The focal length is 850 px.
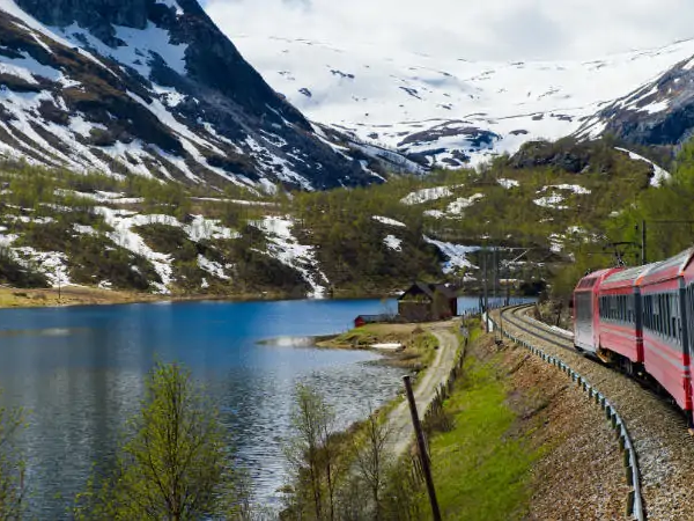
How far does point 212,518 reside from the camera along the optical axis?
134 ft

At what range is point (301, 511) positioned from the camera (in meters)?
37.8

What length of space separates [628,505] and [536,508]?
7212mm

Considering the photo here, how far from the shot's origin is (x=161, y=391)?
106ft

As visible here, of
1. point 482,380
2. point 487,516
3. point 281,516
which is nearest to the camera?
point 487,516

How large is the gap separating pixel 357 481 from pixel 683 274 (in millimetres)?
23887

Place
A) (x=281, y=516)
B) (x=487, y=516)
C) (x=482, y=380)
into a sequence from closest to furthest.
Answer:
(x=487, y=516), (x=281, y=516), (x=482, y=380)

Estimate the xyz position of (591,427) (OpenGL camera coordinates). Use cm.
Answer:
(896, -612, -3132)

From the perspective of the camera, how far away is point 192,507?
32.6 m

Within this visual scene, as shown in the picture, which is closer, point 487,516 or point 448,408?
point 487,516

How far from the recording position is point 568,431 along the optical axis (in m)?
33.7

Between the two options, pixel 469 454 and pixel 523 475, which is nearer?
pixel 523 475

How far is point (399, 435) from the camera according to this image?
54.0 meters

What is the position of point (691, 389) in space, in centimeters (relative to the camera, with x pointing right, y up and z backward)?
(834, -313, -2075)

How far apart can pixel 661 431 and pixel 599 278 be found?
785 inches

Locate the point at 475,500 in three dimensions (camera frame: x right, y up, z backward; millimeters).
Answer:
(5087, -9471, -33682)

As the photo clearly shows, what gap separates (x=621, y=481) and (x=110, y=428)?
46537 millimetres

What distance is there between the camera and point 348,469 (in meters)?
42.4

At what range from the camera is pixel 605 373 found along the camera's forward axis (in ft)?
139

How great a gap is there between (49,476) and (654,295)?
36.2 meters

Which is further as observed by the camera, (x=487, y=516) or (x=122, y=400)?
(x=122, y=400)

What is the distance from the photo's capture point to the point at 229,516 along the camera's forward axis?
36946 mm

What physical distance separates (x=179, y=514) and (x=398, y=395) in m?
46.8
